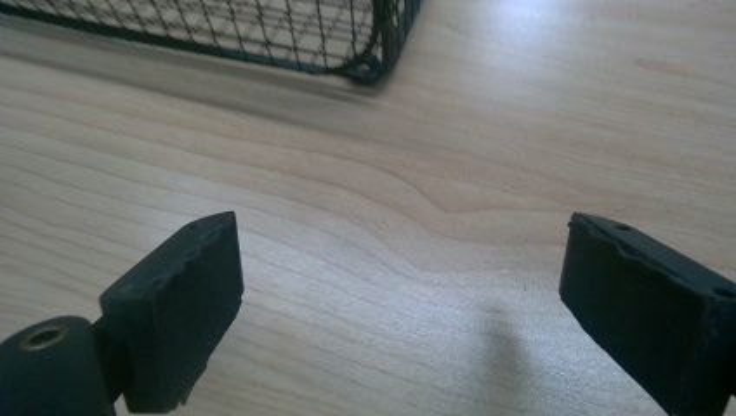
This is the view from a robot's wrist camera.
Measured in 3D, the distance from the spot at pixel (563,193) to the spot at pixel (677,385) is 9.2 centimeters.
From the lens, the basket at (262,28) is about 19.4 centimeters away.
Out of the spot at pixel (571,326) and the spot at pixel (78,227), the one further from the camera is the spot at pixel (78,227).
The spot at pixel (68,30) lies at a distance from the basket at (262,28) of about 10.7 centimeters.
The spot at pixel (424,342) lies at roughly 11.8 centimeters from the camera.
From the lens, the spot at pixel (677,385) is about 6.3 centimeters away.
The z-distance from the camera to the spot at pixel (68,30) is 20.2 centimeters.
